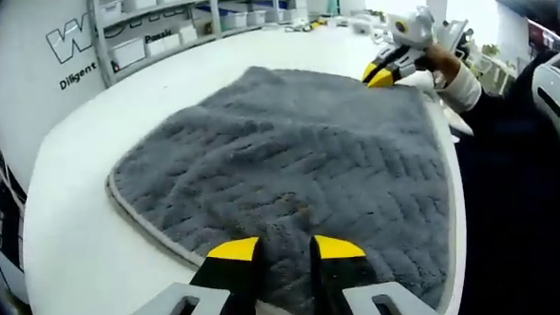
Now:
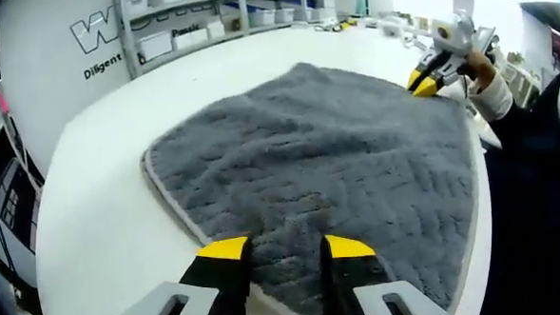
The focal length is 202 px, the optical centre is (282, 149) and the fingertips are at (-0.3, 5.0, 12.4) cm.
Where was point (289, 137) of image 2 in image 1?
[251, 139]
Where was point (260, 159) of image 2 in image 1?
[227, 166]
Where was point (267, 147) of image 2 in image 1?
[231, 152]
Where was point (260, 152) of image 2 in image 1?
[226, 159]
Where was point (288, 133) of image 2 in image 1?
[248, 135]
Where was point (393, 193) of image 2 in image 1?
[367, 183]
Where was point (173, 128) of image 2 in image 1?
[133, 148]
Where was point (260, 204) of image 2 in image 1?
[238, 213]
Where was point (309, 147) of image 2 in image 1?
[273, 146]
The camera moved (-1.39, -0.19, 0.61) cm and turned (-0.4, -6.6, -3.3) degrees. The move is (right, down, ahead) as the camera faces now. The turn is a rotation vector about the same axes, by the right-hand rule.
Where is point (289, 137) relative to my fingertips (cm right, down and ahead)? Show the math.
Match in image 1: (251, 139)
Lens distortion: small
With the camera's turn undone = (251, 139) rotated by (0.4, 6.6, 3.3) degrees = (275, 137)
Disparity in x = 275 - 289 = -14 px
Pixels from centre = 275 - 282 = -7 px
Depth = (focal length * move right - pixels from centre * move ahead) / disparity = (202 * (-1.39) - (-7) * 0.61) / (-14) = (-280.78 - (-4.27)) / (-14) = -276.51 / (-14) = 19.8 cm
Right of the camera = (x - centre x) * depth / focal length = (289 - 282) * 19.8 / 202 = 0.7 cm
Down from the camera = (y - centre y) * depth / focal length = (137 - 149) * 19.8 / 202 = -1.2 cm
Offset = (right, down, depth) - fingertips = (0.7, -1.2, 19.8) - (-0.3, 5.0, 12.4) = (1.0, -6.2, 7.4) cm
Would the fingertips close on that exact spot? no
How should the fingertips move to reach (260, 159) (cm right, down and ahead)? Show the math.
Match in image 1: (227, 166)
Lens distortion: too large to triangulate
Depth ~ 17.7 cm
Right of the camera = (x - centre x) * depth / focal length = (260 - 282) * 17.7 / 202 = -1.9 cm
Down from the camera = (y - centre y) * depth / focal length = (159 - 149) * 17.7 / 202 = 0.9 cm
Offset = (right, down, depth) - fingertips = (-1.9, 0.9, 17.7) - (-0.3, 5.0, 12.4) = (-1.6, -4.1, 5.3) cm
Would the fingertips close on that exact spot? no
